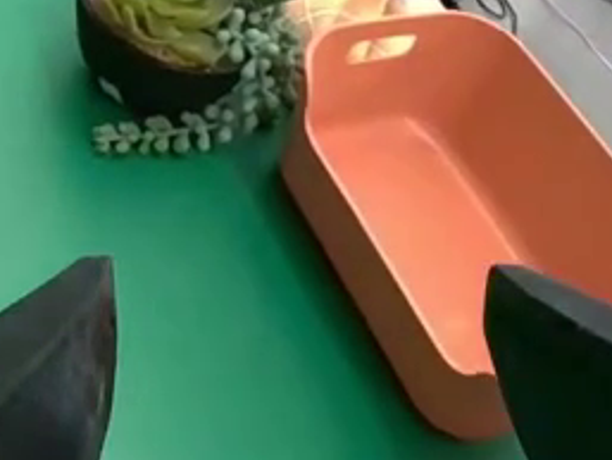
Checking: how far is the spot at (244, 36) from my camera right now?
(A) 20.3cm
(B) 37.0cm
B
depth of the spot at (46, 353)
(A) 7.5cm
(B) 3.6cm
A
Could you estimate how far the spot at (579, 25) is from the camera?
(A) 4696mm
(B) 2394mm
B
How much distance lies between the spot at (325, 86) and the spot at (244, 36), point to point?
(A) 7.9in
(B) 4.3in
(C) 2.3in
C
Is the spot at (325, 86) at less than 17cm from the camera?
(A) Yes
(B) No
B
